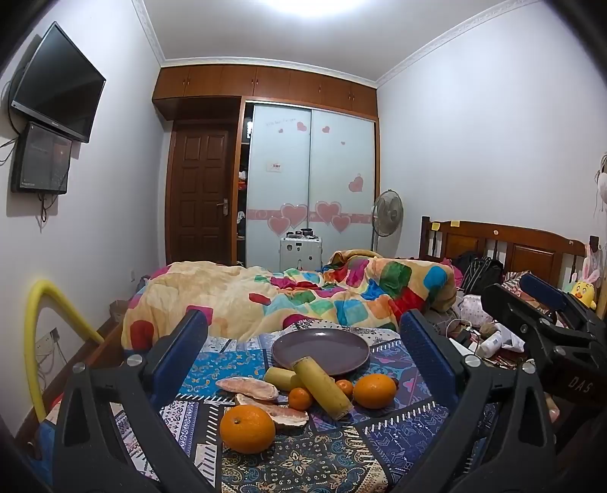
the surface at (260, 144) distance from lens	215 centimetres
est. distance the surface at (470, 252) to the surface at (410, 87)	171 centimetres
the surface at (470, 252) camera distance	122 centimetres
